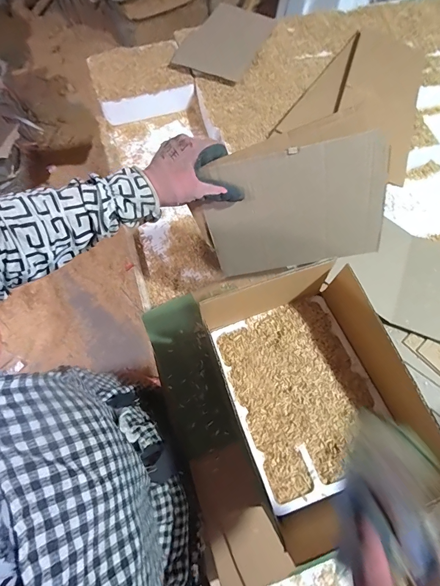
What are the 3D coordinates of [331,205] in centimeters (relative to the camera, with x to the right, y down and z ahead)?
(15.4, -12.1, 46.2)

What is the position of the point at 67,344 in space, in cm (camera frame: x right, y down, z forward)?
(-67.6, 22.8, 148.3)

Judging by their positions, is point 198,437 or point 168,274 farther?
point 168,274

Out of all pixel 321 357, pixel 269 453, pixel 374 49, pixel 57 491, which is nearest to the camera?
pixel 57 491

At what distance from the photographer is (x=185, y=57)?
0.973 meters

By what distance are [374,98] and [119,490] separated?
0.956 m

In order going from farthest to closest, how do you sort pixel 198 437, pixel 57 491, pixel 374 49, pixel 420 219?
pixel 374 49
pixel 420 219
pixel 198 437
pixel 57 491

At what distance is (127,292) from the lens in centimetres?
156.6

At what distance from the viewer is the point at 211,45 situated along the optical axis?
97.0 cm

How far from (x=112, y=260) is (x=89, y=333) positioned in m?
0.363

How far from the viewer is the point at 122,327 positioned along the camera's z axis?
59.29 inches

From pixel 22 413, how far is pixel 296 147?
0.379 meters

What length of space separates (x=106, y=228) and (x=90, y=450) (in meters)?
0.250

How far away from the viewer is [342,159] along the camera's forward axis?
1.352 feet

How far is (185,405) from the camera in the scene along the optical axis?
0.539m

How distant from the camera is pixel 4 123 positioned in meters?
1.425

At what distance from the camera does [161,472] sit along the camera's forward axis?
415 millimetres

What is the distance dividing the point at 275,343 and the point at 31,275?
0.318m

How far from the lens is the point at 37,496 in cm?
19.7

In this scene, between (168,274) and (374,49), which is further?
(374,49)

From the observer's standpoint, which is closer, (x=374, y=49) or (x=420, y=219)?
(x=420, y=219)

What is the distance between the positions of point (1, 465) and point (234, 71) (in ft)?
3.706

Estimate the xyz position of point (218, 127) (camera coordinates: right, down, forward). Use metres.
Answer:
(-0.004, -0.389, 0.788)
